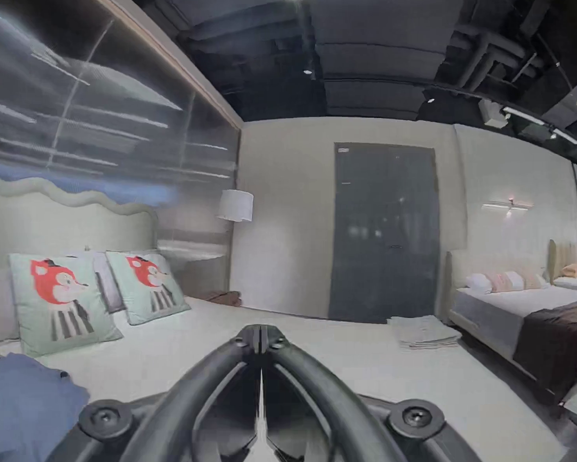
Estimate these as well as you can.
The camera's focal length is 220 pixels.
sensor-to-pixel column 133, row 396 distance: 0.4m.
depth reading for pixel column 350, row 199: 2.8m.
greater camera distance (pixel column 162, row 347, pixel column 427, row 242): Pixel column 427, row 242.
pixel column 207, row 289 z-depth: 2.4m.
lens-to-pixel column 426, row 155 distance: 2.6m.
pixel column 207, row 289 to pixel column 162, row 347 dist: 1.8m.
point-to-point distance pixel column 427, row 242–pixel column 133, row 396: 3.1m.
